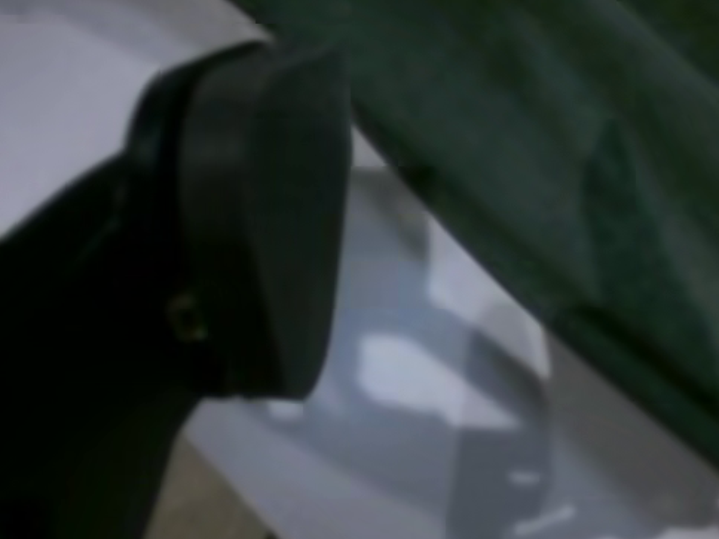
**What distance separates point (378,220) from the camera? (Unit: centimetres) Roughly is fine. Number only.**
20

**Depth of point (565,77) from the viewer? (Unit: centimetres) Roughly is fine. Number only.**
18

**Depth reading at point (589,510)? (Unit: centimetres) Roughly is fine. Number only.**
19

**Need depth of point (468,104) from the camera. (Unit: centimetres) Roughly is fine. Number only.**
19

